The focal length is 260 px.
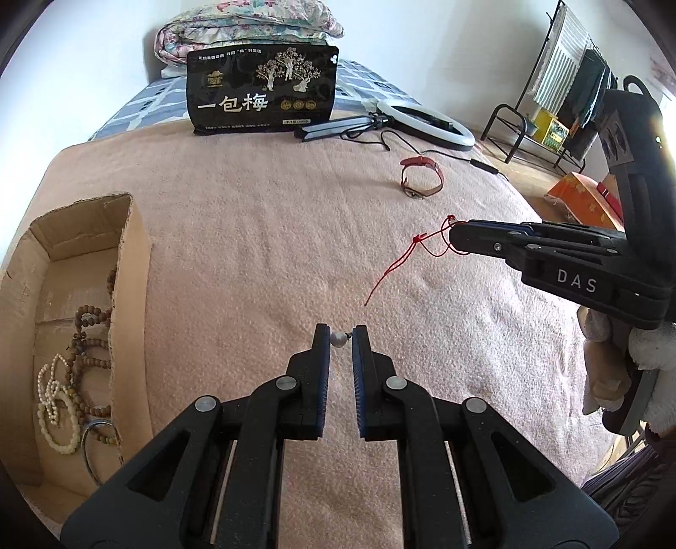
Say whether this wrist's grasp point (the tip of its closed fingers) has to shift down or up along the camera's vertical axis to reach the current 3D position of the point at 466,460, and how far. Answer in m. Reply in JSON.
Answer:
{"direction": "down", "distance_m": 0.020}

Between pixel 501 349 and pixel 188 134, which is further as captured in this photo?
pixel 188 134

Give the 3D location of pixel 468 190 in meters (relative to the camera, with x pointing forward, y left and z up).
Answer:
(0.383, -0.215, 0.127)

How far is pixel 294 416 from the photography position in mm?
68

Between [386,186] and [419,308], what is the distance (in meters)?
0.18

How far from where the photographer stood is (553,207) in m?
1.25

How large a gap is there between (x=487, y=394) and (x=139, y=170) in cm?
49.6

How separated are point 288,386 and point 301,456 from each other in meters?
0.11

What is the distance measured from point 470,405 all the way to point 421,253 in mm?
217

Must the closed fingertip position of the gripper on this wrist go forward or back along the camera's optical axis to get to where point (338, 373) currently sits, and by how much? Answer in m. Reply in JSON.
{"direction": "forward", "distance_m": 0.049}

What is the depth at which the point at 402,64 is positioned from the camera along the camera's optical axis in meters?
1.27

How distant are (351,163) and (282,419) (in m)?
0.35

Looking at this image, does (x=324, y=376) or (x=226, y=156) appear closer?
(x=324, y=376)

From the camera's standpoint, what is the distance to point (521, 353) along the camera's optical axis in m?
0.22

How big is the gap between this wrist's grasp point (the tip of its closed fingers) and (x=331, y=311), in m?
0.08

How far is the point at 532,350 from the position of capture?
21.9 centimetres

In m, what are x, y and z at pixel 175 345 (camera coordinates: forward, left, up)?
(0.164, 0.124, -0.060)

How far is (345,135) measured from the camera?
41.6 cm

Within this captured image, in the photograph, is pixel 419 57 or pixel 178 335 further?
pixel 419 57

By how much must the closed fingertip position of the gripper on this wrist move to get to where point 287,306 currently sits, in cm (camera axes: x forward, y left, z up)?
(7.3, 4.0, 0.3)

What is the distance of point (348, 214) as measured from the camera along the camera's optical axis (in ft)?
0.93

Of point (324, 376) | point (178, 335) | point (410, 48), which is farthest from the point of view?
point (410, 48)

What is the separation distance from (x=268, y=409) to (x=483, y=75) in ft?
7.47

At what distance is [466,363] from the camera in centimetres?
19.9

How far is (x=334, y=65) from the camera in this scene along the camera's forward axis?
1.046ft

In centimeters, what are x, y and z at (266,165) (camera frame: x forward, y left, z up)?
(31.7, 9.5, 13.3)

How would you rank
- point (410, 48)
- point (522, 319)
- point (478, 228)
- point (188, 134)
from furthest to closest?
1. point (410, 48)
2. point (188, 134)
3. point (522, 319)
4. point (478, 228)
